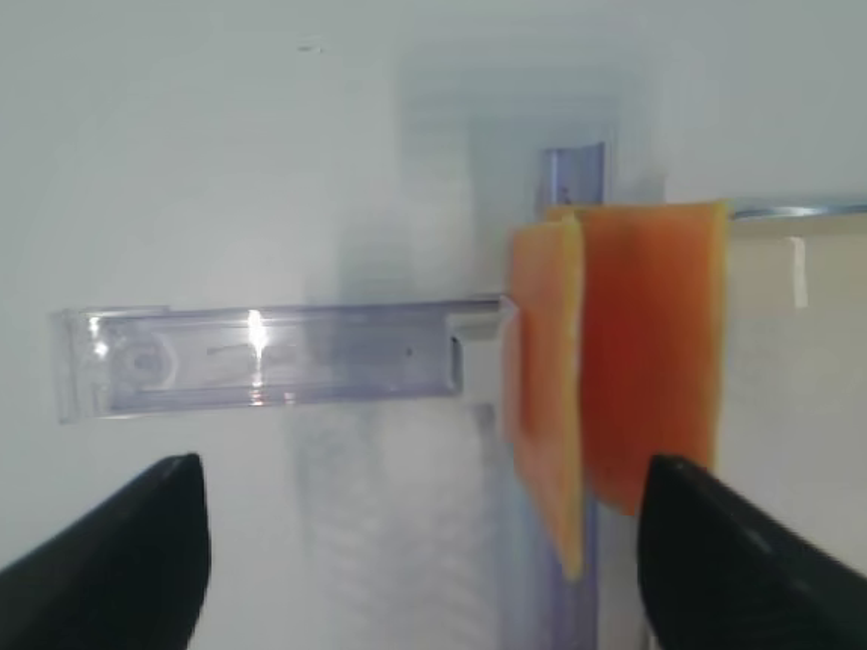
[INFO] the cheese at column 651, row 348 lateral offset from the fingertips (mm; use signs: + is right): 60
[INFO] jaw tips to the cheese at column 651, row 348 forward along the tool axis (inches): 2.9
